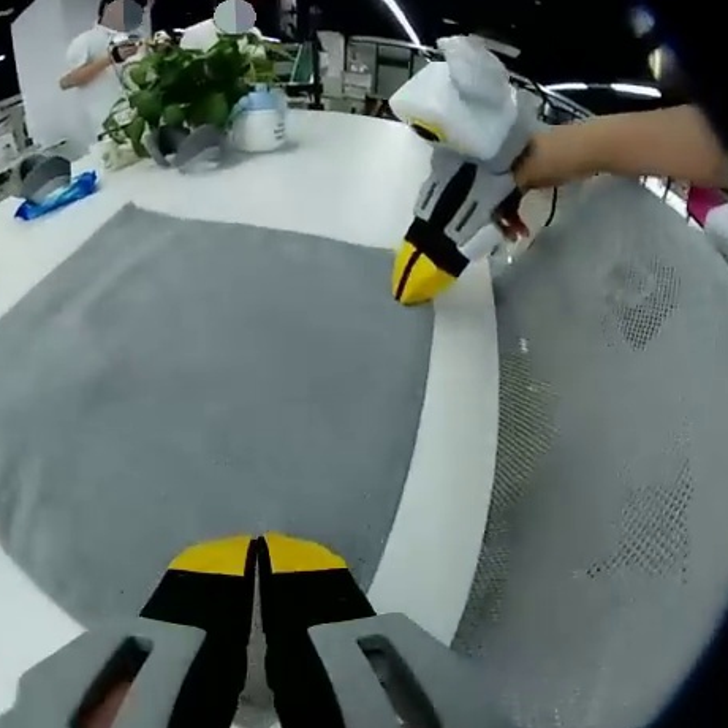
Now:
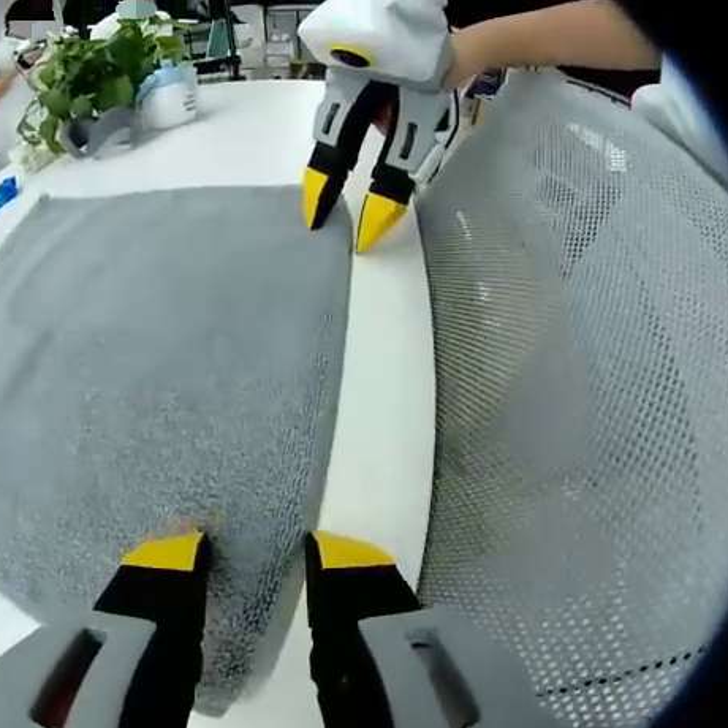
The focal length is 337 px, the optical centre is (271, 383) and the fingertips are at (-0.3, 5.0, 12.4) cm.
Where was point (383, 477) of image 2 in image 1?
[436, 546]
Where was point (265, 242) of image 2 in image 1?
[355, 306]
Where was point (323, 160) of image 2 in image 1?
[417, 234]
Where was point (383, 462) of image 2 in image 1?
[438, 534]
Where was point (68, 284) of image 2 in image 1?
[153, 304]
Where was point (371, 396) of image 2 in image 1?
[435, 474]
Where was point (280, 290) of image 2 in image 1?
[367, 359]
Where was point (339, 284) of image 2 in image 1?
[420, 362]
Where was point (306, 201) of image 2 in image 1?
[395, 270]
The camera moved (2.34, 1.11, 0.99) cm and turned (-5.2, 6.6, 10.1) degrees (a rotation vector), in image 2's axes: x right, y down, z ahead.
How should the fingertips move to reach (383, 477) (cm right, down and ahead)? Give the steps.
Match in image 1: (436, 546)
Lens distortion: too large to triangulate
Depth ≈ 13.4 cm
Right of the camera ≈ 4.8 cm
Down from the camera ≈ 4.0 cm
Offset = (right, down, depth) − fingertips = (4.8, 4.0, 13.4) − (-0.3, 5.0, 12.4) = (5.1, -1.0, 1.0) cm
Between the fingers? no
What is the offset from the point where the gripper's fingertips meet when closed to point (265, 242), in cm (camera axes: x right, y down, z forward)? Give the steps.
Match in image 1: (355, 306)
Lens distortion: too large to triangulate
Depth ≈ 22.6 cm
Right of the camera ≈ -0.5 cm
Down from the camera ≈ -10.1 cm
Offset = (right, down, depth) − fingertips = (-0.5, -10.1, 22.6) − (-0.3, 5.0, 12.4) = (-0.2, -15.1, 10.2) cm
Between the fingers? no
